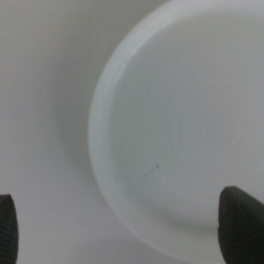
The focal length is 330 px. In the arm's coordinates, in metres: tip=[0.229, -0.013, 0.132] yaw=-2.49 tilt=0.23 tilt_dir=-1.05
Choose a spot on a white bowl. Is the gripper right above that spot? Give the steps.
White bowl: pixel (219, 132)
Going straight down, the gripper lands at: (112, 153)
Offset right in the picture ≈ 0.071 m
Offset up in the picture ≈ 0.010 m
Picture right, in the arm's axes = (cos(yaw), sin(yaw)) = (cos(-2.49), sin(-2.49)) = (-0.795, -0.606)
Picture up, in the arm's axes = (-sin(yaw), cos(yaw)) = (0.606, -0.795)
Move = offset right × picture right + offset up × picture up = 0.071 × (-0.795, -0.606) + 0.010 × (0.606, -0.795) = (-0.050, -0.051) m
New position = tip + move = (0.229, -0.013) + (-0.050, -0.051) = (0.179, -0.064) m
Length of the move = √((-0.050)² + (-0.051)²) = 0.071 m
Lined up (within 0.02 m)? 0.071 ≥ 0.02, so no
